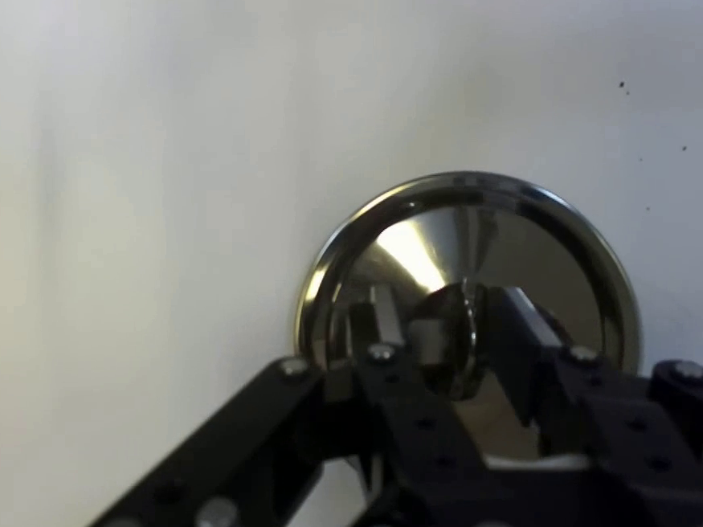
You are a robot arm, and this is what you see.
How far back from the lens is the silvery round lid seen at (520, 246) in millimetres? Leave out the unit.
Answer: 164
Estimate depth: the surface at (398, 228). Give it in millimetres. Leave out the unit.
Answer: 166
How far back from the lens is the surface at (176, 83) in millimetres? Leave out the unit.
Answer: 172
